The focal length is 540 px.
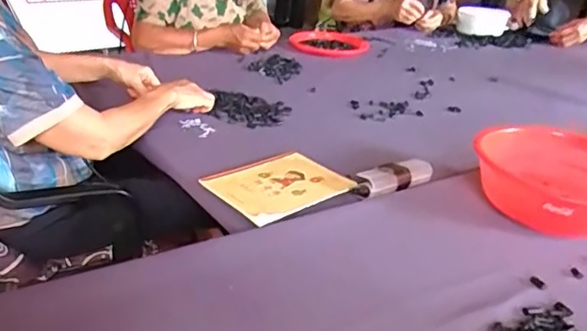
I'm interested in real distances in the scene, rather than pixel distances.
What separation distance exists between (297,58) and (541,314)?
1.082 m

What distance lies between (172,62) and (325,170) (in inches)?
29.20

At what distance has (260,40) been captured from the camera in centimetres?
157.5

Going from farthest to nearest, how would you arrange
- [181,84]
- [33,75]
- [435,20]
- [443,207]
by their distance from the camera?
[435,20] → [181,84] → [443,207] → [33,75]

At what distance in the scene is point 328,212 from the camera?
81.3cm

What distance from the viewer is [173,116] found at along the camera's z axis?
1.067 metres

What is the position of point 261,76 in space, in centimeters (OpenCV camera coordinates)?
(-9.3, -23.7, 146.1)

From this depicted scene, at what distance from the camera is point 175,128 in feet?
3.449

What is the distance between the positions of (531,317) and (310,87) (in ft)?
2.851

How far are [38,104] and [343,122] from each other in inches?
26.63

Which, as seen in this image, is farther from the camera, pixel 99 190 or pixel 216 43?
pixel 216 43

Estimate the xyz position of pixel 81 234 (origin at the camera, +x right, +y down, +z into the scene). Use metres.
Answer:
(-0.375, 0.121, 0.906)

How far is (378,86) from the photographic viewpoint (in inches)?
55.96

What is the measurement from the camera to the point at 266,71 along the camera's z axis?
1.467 metres

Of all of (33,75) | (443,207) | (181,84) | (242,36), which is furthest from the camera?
(242,36)

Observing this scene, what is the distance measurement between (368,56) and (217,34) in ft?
1.560

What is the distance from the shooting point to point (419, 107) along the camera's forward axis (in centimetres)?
134.9

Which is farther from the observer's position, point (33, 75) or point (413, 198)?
point (413, 198)

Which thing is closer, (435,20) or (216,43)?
(216,43)

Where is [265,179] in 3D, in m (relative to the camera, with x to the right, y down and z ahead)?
(-0.049, 0.023, 0.883)

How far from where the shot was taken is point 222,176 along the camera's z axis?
0.875 meters

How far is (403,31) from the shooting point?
6.865 feet

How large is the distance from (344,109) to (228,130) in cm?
30.5
